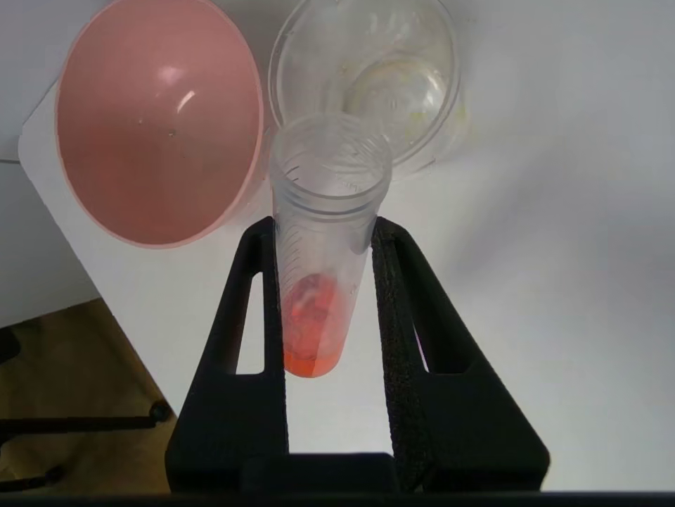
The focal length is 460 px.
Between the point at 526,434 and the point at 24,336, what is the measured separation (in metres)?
1.888

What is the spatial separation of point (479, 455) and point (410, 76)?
0.256 m

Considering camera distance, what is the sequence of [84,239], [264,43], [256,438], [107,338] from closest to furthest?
[256,438], [264,43], [84,239], [107,338]

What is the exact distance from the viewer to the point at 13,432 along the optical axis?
93.9 centimetres

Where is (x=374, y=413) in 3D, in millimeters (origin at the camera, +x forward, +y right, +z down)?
(322, 25, 112)

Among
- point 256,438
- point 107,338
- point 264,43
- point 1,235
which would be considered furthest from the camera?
point 107,338

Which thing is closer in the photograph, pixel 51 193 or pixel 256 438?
pixel 256 438

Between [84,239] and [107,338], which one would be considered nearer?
[84,239]

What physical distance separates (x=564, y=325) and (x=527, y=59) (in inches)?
6.08

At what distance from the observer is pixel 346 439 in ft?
1.084

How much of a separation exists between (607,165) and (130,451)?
1.616 meters

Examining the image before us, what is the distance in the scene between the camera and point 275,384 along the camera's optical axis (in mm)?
77

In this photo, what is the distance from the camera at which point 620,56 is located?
25.5 cm

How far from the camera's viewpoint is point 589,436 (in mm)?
284

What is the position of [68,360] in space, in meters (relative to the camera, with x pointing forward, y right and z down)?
(1.481, -0.936, 0.374)

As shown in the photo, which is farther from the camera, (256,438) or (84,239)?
(84,239)

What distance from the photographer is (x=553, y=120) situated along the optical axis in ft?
0.879

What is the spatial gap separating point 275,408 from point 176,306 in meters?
0.313

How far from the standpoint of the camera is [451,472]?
67 millimetres

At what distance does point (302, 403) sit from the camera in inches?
13.26

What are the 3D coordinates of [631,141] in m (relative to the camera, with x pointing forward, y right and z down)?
(0.259, 0.156, -0.060)

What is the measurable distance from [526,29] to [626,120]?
0.073 metres

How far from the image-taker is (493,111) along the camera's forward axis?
27.6 centimetres
